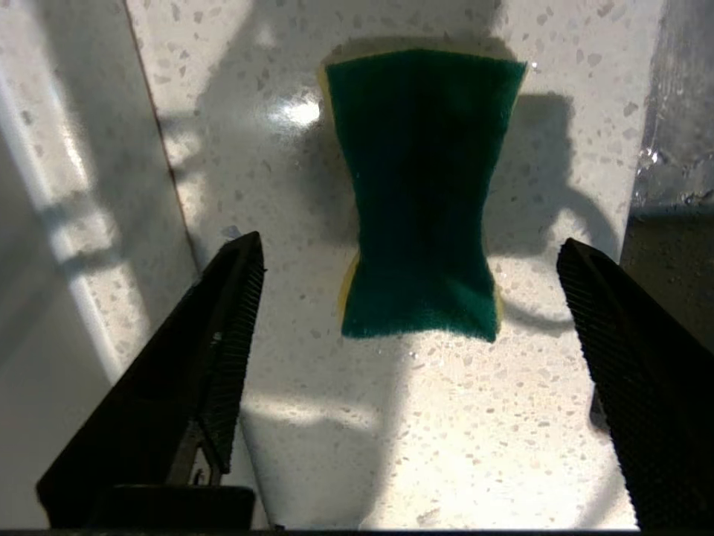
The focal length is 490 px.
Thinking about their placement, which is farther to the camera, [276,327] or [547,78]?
[276,327]

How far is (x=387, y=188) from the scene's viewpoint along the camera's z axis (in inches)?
6.17

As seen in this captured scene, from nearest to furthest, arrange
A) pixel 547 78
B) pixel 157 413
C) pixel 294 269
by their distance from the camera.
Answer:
pixel 157 413
pixel 547 78
pixel 294 269

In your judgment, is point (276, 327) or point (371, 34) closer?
point (371, 34)

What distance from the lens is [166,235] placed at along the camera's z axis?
17.8cm

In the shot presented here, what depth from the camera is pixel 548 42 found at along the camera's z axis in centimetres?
15.5

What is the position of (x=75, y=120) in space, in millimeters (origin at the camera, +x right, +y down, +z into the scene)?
(-78, -41, 136)

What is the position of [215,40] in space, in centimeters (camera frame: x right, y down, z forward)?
(-4.6, -7.4, 15.8)

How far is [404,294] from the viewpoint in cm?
17.4

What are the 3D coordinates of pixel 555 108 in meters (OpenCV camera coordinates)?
(0.069, -0.055, 0.165)

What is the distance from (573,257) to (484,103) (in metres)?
0.055

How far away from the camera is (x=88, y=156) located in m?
0.140

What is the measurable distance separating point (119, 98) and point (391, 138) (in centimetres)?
8.7

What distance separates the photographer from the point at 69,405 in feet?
0.485

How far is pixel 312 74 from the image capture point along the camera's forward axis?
0.533 ft

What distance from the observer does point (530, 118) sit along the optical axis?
0.167 metres

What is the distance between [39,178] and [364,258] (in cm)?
9.9

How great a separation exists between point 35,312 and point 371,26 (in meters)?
0.131

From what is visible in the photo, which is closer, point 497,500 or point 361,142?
point 361,142

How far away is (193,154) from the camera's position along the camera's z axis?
0.578ft

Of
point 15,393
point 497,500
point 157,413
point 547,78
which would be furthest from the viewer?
point 497,500

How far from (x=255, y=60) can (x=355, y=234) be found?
0.070m

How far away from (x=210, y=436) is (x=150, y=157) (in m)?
0.120
